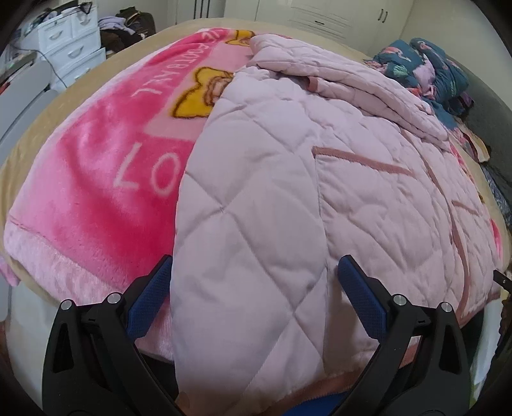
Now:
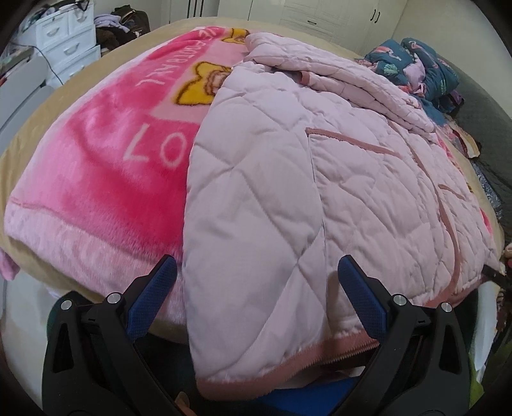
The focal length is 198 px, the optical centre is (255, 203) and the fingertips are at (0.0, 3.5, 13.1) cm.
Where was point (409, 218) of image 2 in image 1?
[421, 249]
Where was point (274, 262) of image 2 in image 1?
[265, 322]
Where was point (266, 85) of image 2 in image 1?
[270, 95]
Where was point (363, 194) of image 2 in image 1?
[373, 227]
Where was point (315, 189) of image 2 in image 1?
[320, 226]
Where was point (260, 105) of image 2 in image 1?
[261, 121]
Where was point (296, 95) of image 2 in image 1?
[302, 105]
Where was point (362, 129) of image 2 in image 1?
[374, 144]
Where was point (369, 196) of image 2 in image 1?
[380, 229]
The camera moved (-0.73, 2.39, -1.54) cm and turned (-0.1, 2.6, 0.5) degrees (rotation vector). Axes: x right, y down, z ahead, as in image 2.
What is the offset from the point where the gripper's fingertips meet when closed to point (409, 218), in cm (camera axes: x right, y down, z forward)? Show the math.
Match in image 1: (421, 249)
Lens distortion: too large to triangulate
Depth ≈ 14.3 cm
Right of the camera ≈ 14.4 cm
Down from the camera ≈ 1.4 cm
From the fingertips = (right, down, depth) - fingertips = (14.4, 1.4, 14.3) - (0.0, 3.5, 13.1) = (14.4, -2.1, 1.2) cm
Is that point where the fingertips would close? no
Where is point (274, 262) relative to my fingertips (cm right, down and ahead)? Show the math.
Match in image 1: (265, 322)
Lens distortion: too large to triangulate
Depth ≈ 9.3 cm
Right of the camera = (x - centre x) × depth / focal length = (274 - 255) × 9.3 / 198 = 0.9 cm
Down from the camera = (y - centre y) × depth / focal length = (262 - 203) × 9.3 / 198 = 2.8 cm
From the fingertips = (right, down, depth) - fingertips = (0.9, 2.8, 9.3) - (0.0, 3.5, 13.1) = (0.9, -0.7, -3.8) cm
Is that point where the fingertips would close? maybe
